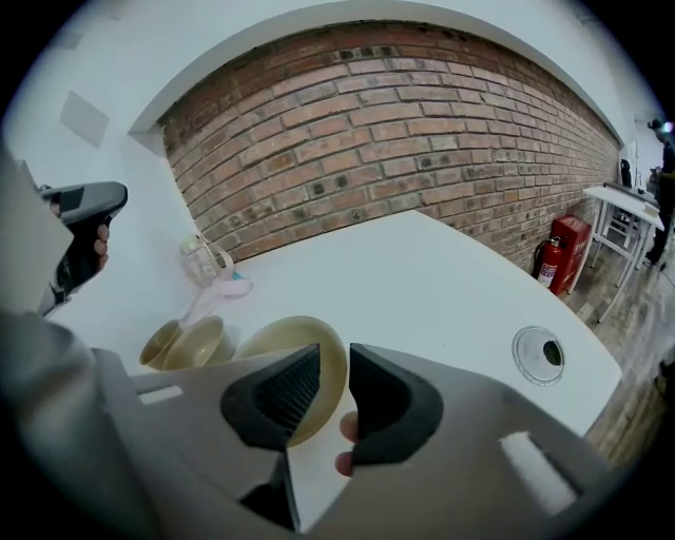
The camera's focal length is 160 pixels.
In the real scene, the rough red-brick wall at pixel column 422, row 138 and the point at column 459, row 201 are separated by 26.7cm, point to point.
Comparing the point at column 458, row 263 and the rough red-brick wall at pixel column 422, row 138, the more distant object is the rough red-brick wall at pixel column 422, row 138.
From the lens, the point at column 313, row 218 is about 52.0cm away.
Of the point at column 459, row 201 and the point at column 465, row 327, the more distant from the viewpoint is the point at column 459, row 201.
